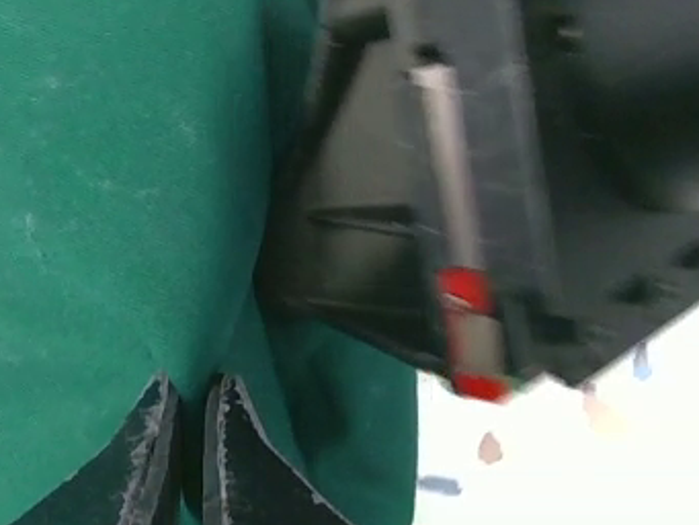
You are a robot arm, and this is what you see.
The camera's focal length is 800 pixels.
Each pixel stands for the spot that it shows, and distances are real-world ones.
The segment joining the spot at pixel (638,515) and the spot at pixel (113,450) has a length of 7.7 in.
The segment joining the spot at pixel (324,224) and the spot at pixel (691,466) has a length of 6.0 in.
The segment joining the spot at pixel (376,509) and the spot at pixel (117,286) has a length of 3.5 in.
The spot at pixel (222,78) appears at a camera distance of 6.1 in.
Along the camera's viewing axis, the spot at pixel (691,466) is 9.7 in out.
